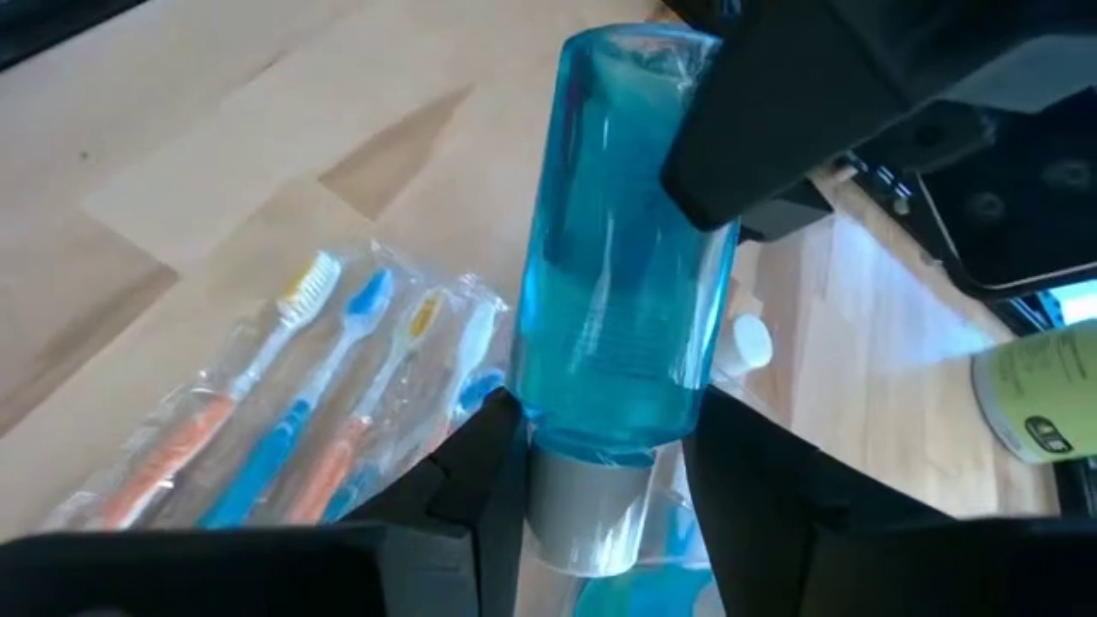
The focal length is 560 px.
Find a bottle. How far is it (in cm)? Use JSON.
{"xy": [626, 271], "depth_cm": 8.2}
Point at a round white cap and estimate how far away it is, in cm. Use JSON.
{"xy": [585, 496], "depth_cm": 8.8}
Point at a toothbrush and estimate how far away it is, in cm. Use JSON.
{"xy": [302, 300], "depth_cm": 22.0}
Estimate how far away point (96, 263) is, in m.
0.191
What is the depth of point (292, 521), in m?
0.181
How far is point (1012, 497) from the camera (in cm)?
44.2
